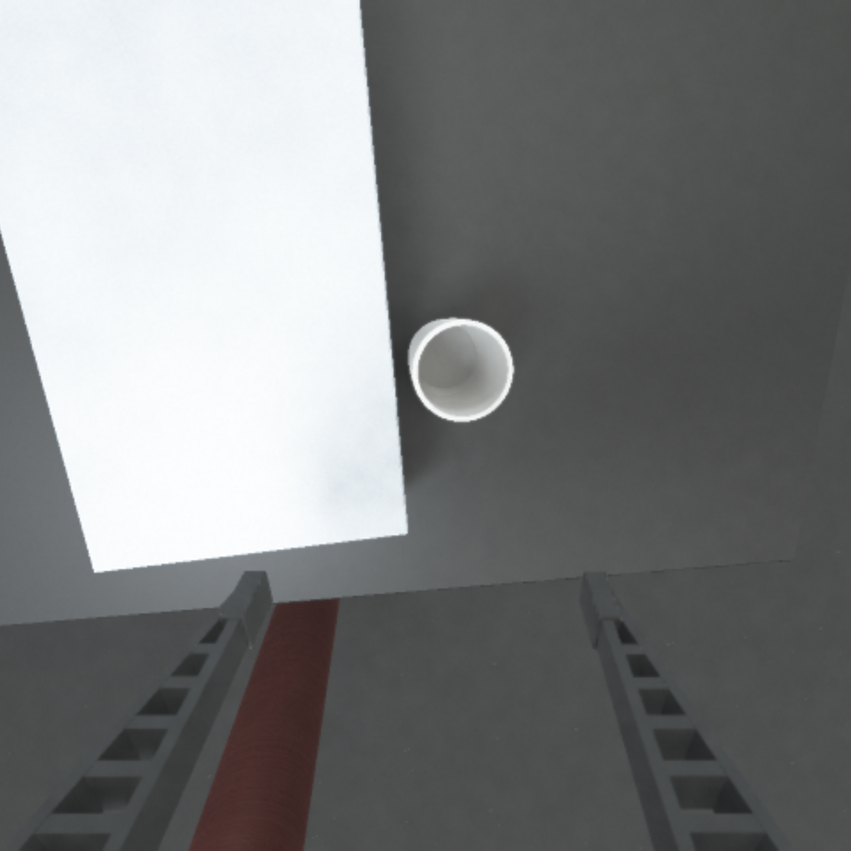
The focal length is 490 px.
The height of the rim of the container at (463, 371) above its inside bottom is 5.6cm.
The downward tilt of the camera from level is 75°.
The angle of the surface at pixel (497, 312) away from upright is 90°.
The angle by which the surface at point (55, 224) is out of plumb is 90°.
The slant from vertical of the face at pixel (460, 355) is 90°.
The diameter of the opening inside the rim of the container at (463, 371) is 3.4cm.
